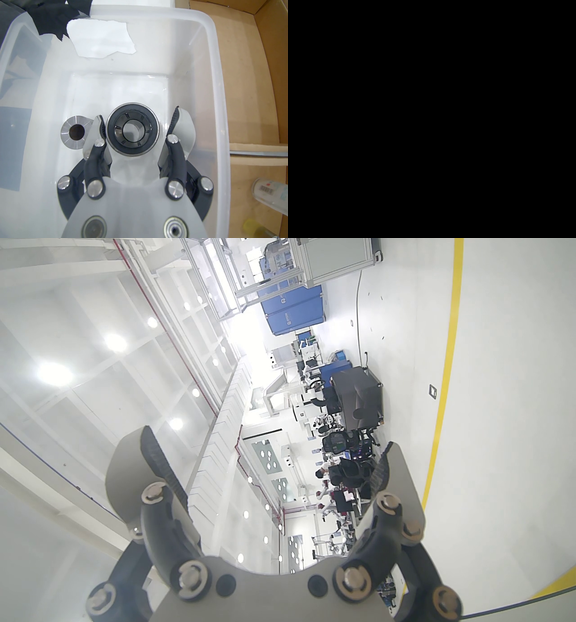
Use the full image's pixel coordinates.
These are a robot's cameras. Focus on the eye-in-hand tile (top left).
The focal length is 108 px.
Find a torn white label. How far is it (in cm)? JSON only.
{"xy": [100, 38], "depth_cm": 12.1}
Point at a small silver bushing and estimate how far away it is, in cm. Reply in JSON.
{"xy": [75, 132], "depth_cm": 12.4}
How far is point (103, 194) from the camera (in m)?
0.055
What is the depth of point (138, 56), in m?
0.148
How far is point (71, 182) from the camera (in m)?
0.067
